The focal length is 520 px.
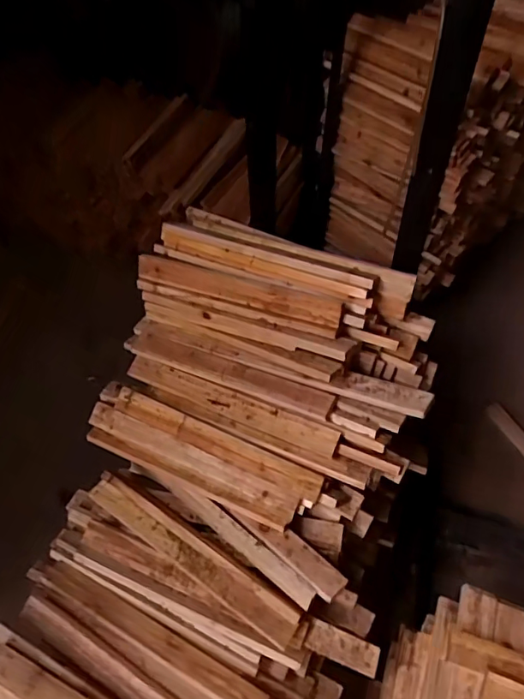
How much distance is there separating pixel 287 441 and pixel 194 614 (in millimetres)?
384

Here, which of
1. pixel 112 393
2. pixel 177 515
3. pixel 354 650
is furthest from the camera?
pixel 112 393

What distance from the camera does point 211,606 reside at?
1.014 m

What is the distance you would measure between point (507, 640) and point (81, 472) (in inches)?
50.70

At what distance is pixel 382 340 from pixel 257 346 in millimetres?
257

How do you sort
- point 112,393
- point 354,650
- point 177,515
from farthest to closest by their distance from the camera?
point 112,393 → point 177,515 → point 354,650

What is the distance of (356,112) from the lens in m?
1.873

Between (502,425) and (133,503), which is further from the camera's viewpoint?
(502,425)

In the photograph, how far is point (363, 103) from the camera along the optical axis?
1852 millimetres

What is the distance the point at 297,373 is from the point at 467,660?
0.556 m

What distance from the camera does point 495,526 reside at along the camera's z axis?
5.007ft

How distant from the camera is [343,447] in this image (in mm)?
997

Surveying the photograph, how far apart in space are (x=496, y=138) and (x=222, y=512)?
4.925 ft

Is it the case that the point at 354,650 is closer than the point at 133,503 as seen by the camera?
Yes

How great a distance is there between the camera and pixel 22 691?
0.882 metres

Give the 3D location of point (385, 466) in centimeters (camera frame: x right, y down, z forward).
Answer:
(23.4, 22.1, 97.9)

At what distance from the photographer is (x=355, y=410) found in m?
1.025

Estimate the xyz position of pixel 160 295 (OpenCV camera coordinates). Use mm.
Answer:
(-236, -127, 1205)

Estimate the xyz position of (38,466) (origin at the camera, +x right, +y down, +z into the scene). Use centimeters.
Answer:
(-71.0, 37.2, 164.5)

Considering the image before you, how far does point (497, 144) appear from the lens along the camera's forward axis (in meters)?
1.765

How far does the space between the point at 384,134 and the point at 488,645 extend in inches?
62.12

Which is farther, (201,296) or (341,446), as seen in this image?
(201,296)

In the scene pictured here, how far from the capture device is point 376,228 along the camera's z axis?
202.4cm
